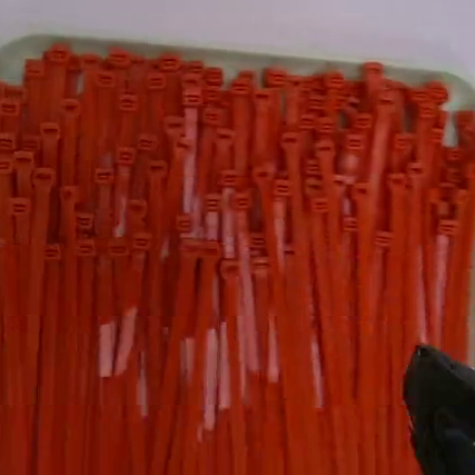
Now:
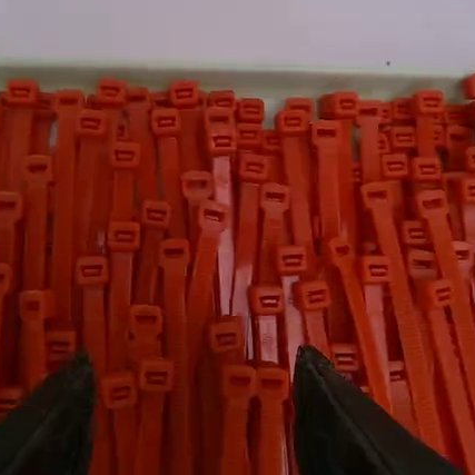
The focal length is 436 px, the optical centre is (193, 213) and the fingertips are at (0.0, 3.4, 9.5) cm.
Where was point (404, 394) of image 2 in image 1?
[291, 263]
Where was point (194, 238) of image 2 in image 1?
[169, 160]
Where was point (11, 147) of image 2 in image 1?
[52, 91]
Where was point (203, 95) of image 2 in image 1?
[182, 63]
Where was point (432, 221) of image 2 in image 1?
[322, 161]
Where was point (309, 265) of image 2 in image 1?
[241, 182]
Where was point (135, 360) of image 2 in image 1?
[128, 231]
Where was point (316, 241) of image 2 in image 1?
[248, 167]
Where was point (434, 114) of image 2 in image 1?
[337, 88]
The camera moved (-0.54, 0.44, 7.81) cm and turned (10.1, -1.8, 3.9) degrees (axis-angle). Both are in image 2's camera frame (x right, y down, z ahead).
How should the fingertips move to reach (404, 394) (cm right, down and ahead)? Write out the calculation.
Same point in image 1: (291, 263)
Lens distortion: small
With the camera's turn undone = (291, 263) rotated by (-10.1, 1.8, -3.9) degrees = (315, 336)
Disparity in x = 315 - 404 = -89 px
Pixels from centre = 315 - 193 = 122 px
Depth = (focal length · move right - pixels from centre · move ahead) / disparity = (436 · (-0.54) - 122 · 7.81) / (-89) = (-235.44 - 952.82) / (-89) = -1188.26 / (-89) = 13.4 cm
Right of the camera = (x - centre x) · depth / focal length = (404 - 193) · 13.4 / 436 = 6.5 cm
Down from the camera = (y - centre y) · depth / focal length = (394 - 213) · 13.4 / 436 = 5.6 cm
Offset = (right, down, depth) - fingertips = (6.5, 5.6, 13.4) - (0.0, 3.4, 9.5) = (6.5, 2.2, 3.9) cm
Between the fingers? no
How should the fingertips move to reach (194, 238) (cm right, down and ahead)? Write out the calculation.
Same point in image 1: (169, 160)
Lens distortion: small
With the camera's turn undone = (169, 160) rotated by (-10.1, 1.8, -3.9) degrees = (182, 238)
Disparity in x = 182 - 194 = -12 px
Pixels from centre = 182 - 193 = -11 px
Depth = (focal length · move right - pixels from centre · move ahead) / disparity = (436 · (-0.54) - (-11) · 7.81) / (-12) = (-235.44 - (-85.91)) / (-12) = -149.53 / (-12) = 12.5 cm
Right of the camera = (x - centre x) · depth / focal length = (194 - 193) · 12.5 / 436 = 0.0 cm
Down from the camera = (y - centre y) · depth / focal length = (238 - 213) · 12.5 / 436 = 0.7 cm
Offset = (right, down, depth) - fingertips = (0.0, 0.7, 12.5) - (0.0, 3.4, 9.5) = (0.0, -2.7, 3.0) cm
Between the fingers? no
